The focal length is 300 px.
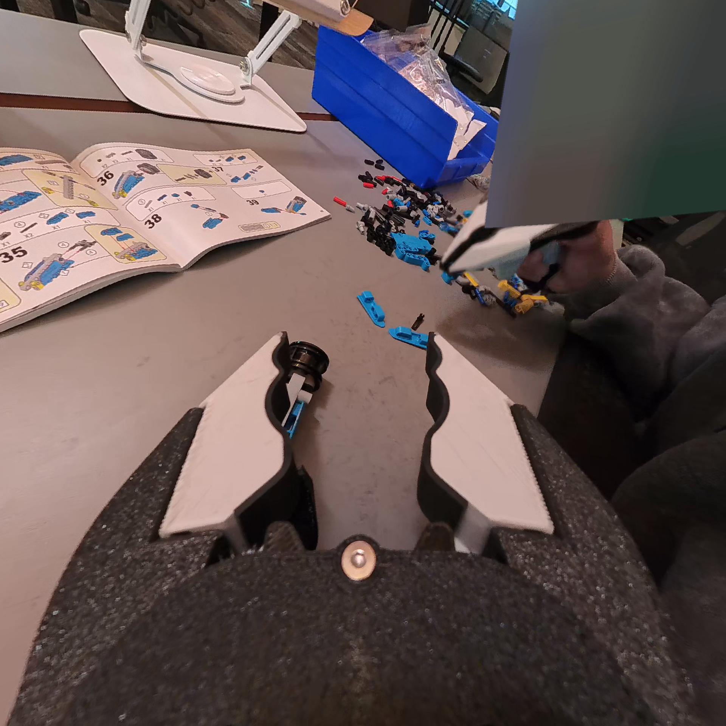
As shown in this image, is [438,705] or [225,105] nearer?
[438,705]

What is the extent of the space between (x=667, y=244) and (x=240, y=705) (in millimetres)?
2161

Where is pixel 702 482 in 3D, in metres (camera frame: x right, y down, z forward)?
(0.220, 0.077, 0.197)

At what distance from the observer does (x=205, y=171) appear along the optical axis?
11.52 inches

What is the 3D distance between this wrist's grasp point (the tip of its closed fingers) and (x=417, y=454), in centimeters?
11.4

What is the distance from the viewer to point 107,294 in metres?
0.194

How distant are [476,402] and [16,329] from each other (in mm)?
234

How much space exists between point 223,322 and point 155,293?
0.047m

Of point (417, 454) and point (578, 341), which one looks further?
point (578, 341)

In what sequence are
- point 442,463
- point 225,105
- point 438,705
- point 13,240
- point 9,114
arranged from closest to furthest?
point 438,705 → point 442,463 → point 13,240 → point 9,114 → point 225,105

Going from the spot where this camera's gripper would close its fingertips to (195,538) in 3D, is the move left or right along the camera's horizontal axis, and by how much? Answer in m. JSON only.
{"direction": "left", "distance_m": 0.032}

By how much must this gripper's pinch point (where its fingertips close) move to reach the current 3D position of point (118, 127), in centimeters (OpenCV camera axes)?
(-22.9, -20.7, 13.3)

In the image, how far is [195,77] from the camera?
0.376m

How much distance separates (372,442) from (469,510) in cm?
15.1

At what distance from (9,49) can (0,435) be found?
1.284 ft

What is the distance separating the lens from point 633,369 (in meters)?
0.354

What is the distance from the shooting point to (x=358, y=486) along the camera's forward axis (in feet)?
0.630

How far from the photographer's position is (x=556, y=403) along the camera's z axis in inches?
11.74

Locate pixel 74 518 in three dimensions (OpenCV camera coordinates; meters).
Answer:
(-0.127, 0.068, 0.134)

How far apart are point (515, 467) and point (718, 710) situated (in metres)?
0.194

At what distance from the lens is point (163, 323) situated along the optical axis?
0.199 metres

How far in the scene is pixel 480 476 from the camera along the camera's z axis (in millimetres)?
70

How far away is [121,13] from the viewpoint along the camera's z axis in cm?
183.8

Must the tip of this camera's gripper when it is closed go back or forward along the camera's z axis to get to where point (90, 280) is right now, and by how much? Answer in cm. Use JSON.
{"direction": "forward", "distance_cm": 2.7}

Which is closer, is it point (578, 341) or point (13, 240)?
point (13, 240)

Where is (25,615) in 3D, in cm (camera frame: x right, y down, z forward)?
(-12.7, 9.5, 11.4)

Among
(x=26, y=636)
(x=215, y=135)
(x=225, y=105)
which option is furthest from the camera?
(x=225, y=105)
